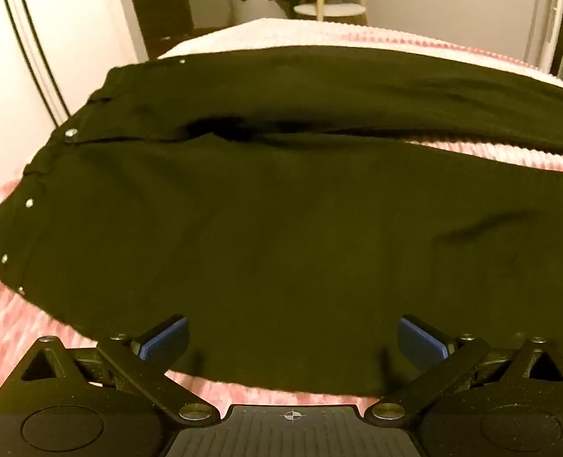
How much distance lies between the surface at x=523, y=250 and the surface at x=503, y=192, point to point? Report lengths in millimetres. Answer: Approx. 63 millimetres.
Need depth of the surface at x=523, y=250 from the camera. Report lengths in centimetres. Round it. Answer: Approx. 21 centimetres.
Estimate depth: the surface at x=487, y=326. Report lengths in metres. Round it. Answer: Approx. 0.17 metres.
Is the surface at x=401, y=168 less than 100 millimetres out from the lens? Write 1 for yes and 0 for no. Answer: 0
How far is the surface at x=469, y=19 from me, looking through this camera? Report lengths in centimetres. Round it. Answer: Approx. 135 centimetres.
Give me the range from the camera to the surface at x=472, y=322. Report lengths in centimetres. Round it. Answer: Approx. 18 centimetres.
